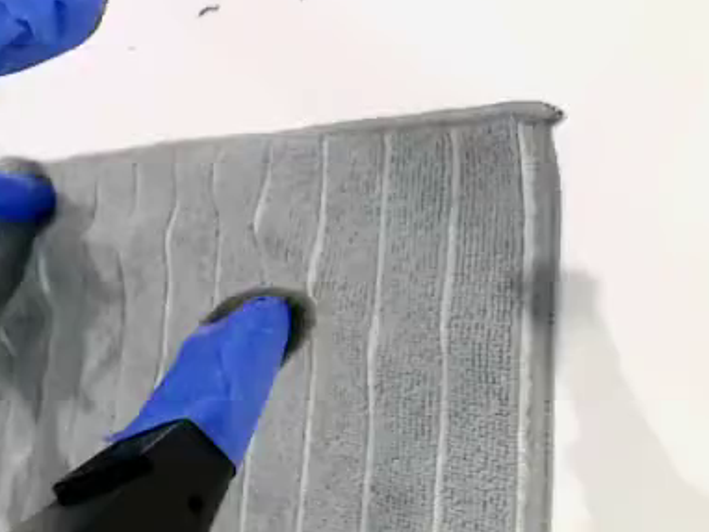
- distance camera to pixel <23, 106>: 37.3 centimetres
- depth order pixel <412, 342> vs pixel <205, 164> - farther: pixel <205, 164>
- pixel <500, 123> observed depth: 21.8 centimetres
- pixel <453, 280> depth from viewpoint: 22.4 centimetres
